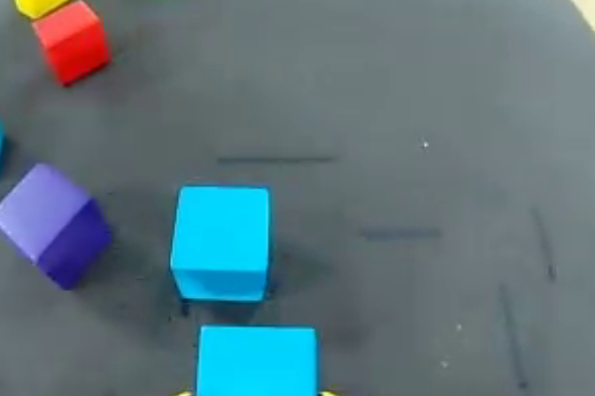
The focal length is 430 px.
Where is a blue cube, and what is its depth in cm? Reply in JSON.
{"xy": [254, 384], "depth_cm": 10.0}
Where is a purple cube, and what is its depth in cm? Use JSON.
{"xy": [47, 216], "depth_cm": 13.3}
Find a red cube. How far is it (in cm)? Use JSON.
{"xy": [70, 33], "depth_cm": 17.7}
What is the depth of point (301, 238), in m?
0.169
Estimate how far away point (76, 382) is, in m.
0.139
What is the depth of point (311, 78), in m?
0.208
